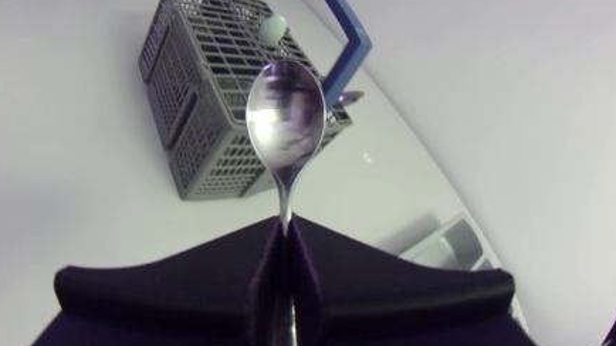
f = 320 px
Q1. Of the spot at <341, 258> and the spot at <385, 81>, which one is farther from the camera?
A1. Measured from the camera, the farther of the spot at <385, 81> and the spot at <341, 258> is the spot at <385, 81>.

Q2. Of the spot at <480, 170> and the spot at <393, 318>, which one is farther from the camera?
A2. Measured from the camera, the farther of the spot at <393, 318> and the spot at <480, 170> is the spot at <480, 170>.

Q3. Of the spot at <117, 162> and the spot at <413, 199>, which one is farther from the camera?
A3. Measured from the camera, the farther of the spot at <413, 199> and the spot at <117, 162> is the spot at <413, 199>.

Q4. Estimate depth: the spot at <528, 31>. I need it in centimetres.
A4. Along the camera's viewing axis, the spot at <528, 31> is 52.2 cm out.

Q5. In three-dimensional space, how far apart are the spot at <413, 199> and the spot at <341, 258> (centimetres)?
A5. A straight line from the spot at <413, 199> to the spot at <341, 258> would be 52.8 cm long.

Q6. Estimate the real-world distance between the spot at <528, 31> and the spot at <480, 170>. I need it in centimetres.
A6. The vector from the spot at <528, 31> to the spot at <480, 170> has a length of 33.3 cm.

